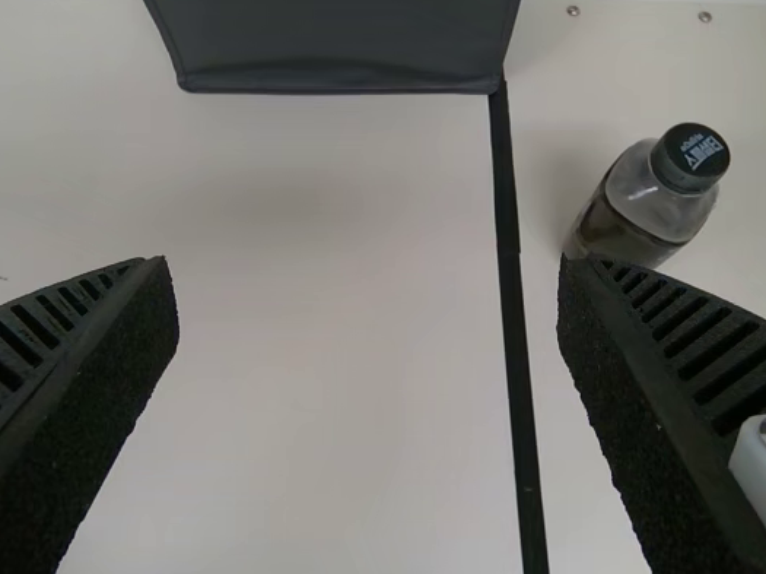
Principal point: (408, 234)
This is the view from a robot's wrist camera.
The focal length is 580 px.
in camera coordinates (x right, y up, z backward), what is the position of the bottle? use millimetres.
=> (147, 19, -346)
